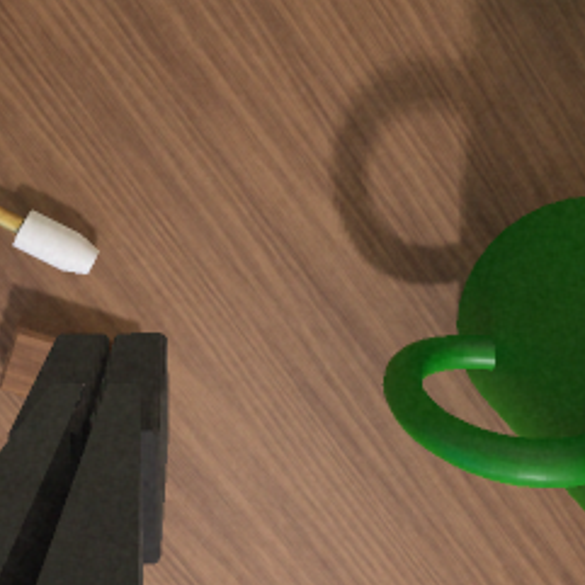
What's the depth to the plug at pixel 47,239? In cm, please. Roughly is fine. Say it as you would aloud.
twenty-one centimetres

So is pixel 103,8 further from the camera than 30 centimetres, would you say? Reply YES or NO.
NO

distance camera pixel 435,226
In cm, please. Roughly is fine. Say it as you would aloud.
twenty-four centimetres

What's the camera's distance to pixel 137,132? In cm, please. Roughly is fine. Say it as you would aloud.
twenty-two centimetres

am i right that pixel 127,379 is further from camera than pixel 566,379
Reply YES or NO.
NO

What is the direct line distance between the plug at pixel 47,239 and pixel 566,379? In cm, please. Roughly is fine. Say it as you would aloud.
fourteen centimetres

